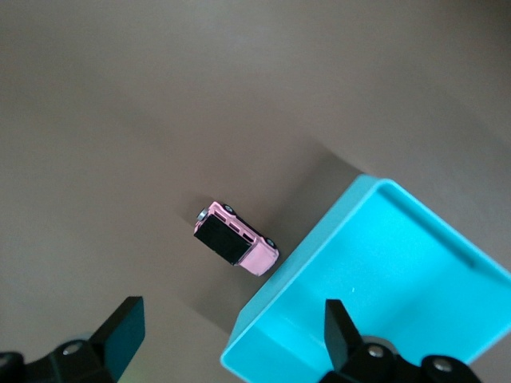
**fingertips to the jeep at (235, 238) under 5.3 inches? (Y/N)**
N

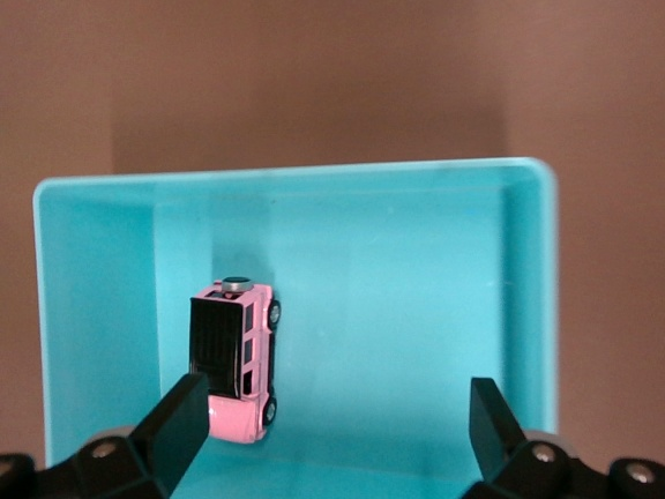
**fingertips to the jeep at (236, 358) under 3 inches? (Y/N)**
N

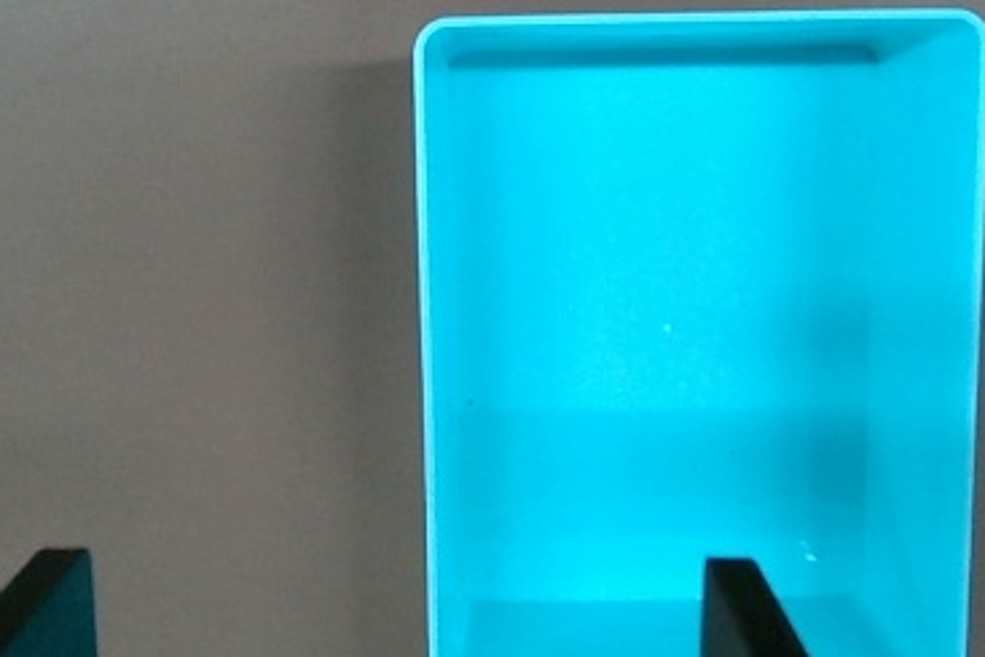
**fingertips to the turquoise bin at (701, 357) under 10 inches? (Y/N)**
N

